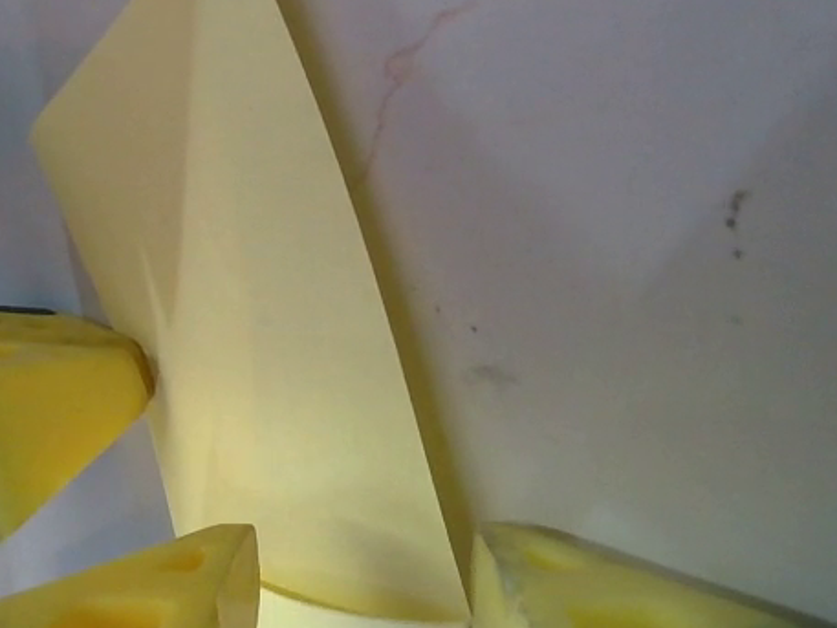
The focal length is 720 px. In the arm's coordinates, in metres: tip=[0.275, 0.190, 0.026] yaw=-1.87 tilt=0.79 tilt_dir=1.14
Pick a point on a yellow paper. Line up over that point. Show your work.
Yellow paper: at (189, 163)
Going straight down, the gripper lands at: (439, 508)
Offset right in the picture ~ -0.057 m
Offset up in the picture ~ 0.042 m
Picture right, in the arm's axes = (cos(yaw), sin(yaw)) = (cos(-1.87), sin(-1.87)) = (-0.295, -0.956)
Picture up, in the arm's axes = (-sin(yaw), cos(yaw)) = (0.956, -0.295)
Move = offset right * picture right + offset up * picture up = -0.057 * (-0.295, -0.956) + 0.042 * (0.956, -0.295) = (0.057, 0.042) m
Goal = tip + move = (0.275, 0.190) + (0.057, 0.042) = (0.332, 0.232) m
Distance to move = sqrt(0.057**2 + 0.042**2) = 0.071 m
Lined up to begin with (within 0.02 m)? 0.071 >= 0.02, so no
